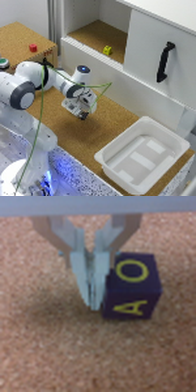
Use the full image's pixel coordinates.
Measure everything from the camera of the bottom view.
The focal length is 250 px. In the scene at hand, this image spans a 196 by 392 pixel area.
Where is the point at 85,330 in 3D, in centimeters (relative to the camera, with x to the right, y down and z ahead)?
(-1.1, 2.6, 17.7)

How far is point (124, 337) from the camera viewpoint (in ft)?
0.563

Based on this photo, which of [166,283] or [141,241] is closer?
[166,283]

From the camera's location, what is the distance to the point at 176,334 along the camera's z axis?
17.0 centimetres

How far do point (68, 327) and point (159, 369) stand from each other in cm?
6.9

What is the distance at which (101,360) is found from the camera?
0.163 meters

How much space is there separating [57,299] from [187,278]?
0.345 ft

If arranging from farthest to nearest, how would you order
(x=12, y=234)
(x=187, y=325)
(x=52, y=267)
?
(x=12, y=234), (x=52, y=267), (x=187, y=325)

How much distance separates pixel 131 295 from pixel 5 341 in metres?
0.097

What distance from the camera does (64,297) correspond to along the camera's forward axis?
0.641 ft

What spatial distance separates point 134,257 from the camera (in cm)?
18.1

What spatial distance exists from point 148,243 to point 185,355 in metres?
0.106

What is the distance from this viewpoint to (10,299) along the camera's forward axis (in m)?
0.201

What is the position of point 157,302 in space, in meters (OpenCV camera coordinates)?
(0.041, 0.006, 0.177)

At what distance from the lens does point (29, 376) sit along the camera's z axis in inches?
6.38

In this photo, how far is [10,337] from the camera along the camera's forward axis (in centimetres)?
18.2

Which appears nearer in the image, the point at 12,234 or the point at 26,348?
the point at 26,348

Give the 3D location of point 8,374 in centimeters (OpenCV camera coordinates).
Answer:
(-6.1, 5.3, 16.5)

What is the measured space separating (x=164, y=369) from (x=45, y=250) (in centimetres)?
14.6

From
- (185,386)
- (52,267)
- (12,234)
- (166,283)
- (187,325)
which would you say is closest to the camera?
(185,386)

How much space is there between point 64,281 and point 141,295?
0.070 metres

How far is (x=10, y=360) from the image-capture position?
0.561 feet

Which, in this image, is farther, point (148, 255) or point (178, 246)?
point (178, 246)
